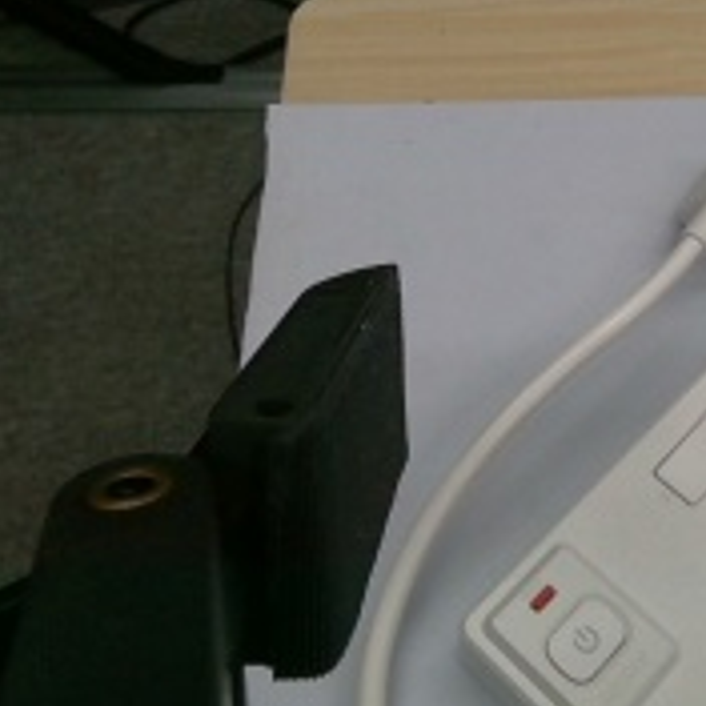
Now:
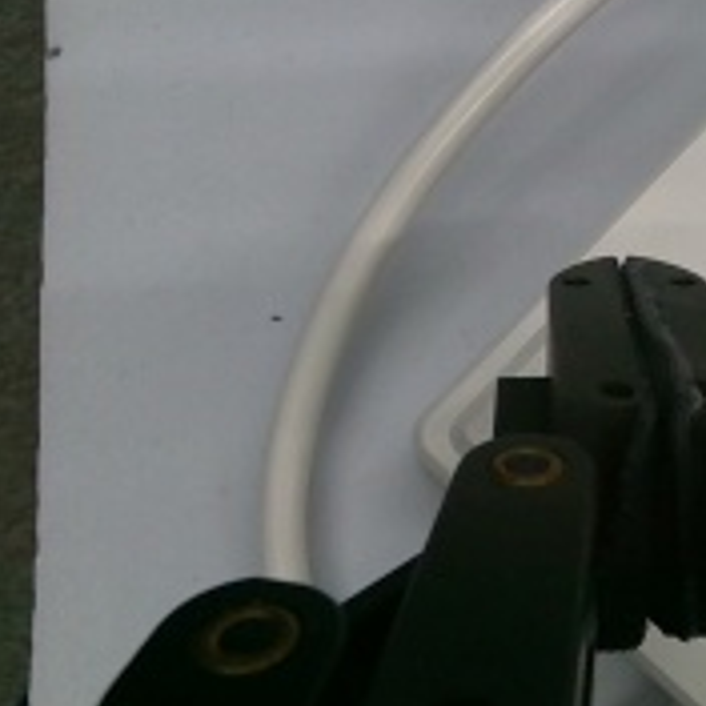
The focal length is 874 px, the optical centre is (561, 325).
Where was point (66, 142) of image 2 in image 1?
hidden
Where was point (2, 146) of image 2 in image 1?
[84, 455]
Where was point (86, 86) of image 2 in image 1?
hidden
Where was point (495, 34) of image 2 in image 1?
[516, 381]
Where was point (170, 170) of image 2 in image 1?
hidden
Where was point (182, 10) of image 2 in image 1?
hidden
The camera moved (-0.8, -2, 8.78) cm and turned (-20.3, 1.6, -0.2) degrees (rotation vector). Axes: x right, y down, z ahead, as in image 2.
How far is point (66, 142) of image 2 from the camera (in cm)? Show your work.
Match in image 1: hidden, so can't triangulate
Estimated depth ≈ 15.7 cm
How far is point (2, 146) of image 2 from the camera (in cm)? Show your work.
Match in image 1: (84, 455)
Lens distortion: too large to triangulate
Estimated depth ≈ 80.6 cm
